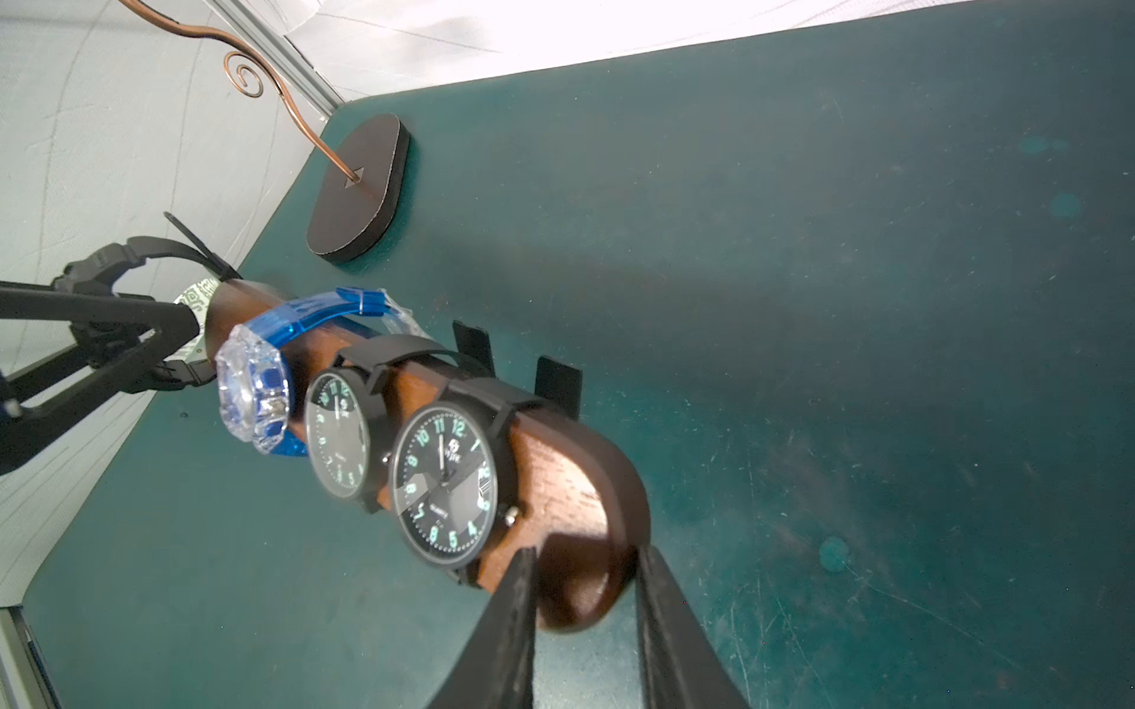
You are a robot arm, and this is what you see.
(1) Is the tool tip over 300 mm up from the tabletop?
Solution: No.
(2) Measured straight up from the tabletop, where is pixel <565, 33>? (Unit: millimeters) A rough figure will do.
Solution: 28
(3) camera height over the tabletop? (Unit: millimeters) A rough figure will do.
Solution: 249
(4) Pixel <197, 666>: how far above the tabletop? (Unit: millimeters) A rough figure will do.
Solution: 0
